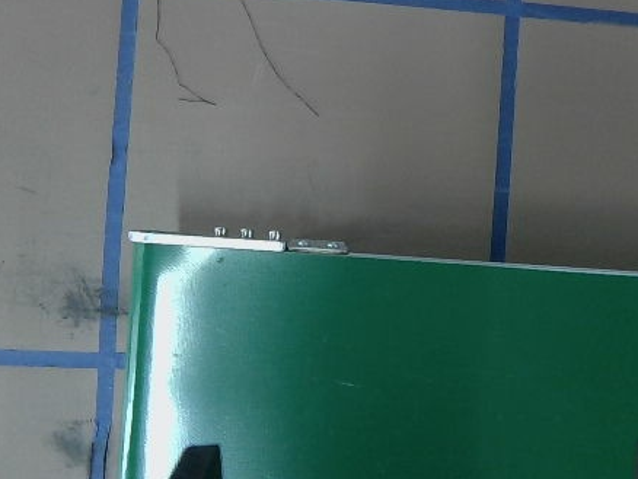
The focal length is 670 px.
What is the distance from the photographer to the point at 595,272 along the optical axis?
36.2 cm

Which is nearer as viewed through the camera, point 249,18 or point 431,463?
point 431,463

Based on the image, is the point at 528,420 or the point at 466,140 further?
the point at 466,140

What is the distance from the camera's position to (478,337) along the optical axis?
364 millimetres

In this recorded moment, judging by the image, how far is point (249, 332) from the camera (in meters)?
0.36

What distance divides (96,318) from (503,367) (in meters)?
0.25

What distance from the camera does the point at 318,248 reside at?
0.37 metres

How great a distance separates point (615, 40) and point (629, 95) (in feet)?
0.12

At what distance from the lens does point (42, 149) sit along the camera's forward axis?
0.43m

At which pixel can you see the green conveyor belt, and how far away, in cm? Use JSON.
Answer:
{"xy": [482, 404], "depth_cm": 36.5}

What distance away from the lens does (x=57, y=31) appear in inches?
16.74

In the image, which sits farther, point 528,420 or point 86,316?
point 86,316

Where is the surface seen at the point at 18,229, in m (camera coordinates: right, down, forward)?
(-0.184, -0.007, 0.430)

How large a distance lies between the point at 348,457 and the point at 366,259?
10.7 centimetres

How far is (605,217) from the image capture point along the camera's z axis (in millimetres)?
427

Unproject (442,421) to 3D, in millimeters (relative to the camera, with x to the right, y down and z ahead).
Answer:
(67, 99, 365)

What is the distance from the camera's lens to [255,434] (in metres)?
0.37

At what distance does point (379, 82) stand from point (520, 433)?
227 mm
